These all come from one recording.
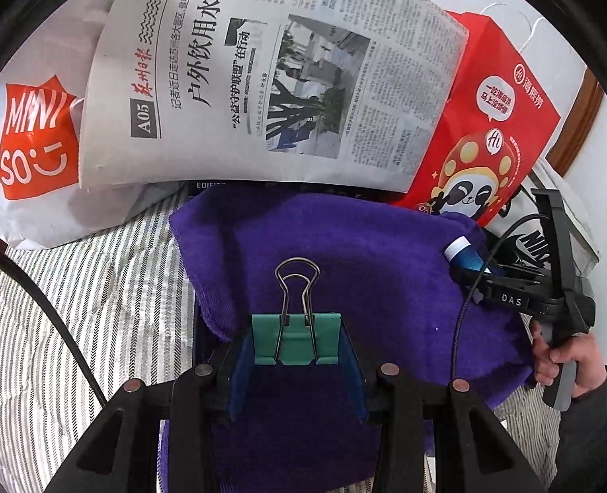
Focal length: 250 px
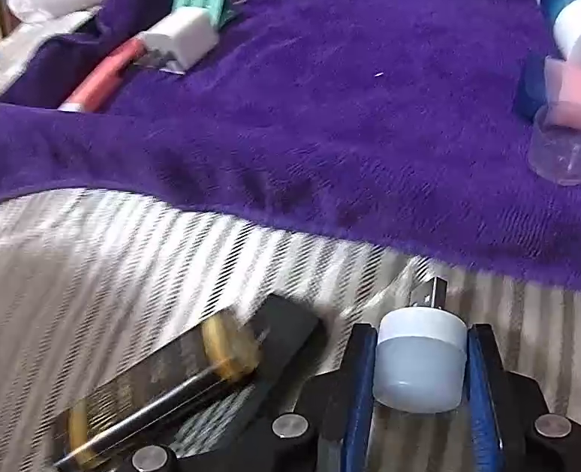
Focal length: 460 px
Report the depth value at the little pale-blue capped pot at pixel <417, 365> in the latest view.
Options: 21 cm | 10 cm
10 cm
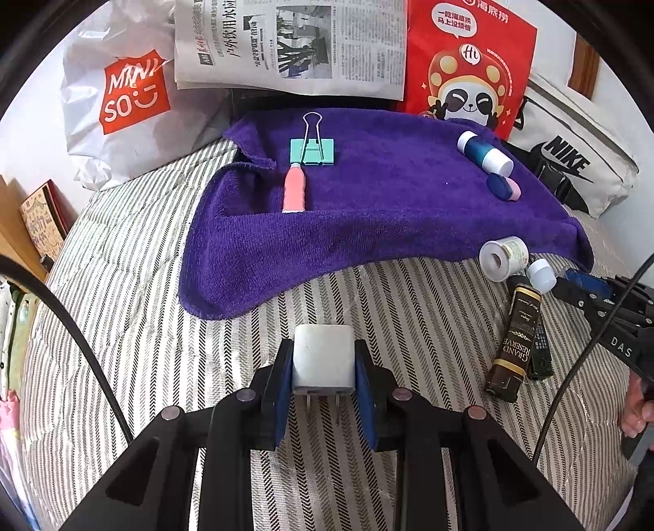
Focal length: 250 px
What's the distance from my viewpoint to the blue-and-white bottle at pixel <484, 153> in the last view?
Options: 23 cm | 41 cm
23 cm
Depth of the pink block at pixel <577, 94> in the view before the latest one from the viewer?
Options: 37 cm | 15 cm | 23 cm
15 cm
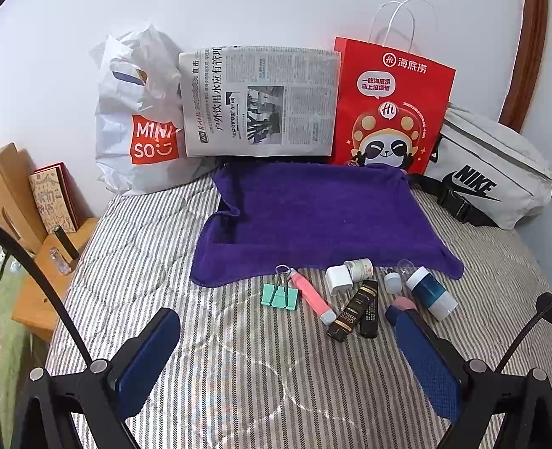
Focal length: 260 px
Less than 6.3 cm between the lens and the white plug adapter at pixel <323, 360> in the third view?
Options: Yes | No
No
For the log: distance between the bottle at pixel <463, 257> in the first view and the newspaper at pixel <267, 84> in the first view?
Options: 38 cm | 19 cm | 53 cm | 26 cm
26 cm
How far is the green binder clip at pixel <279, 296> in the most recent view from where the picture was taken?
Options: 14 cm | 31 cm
31 cm
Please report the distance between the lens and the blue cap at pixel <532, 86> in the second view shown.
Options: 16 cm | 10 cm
16 cm
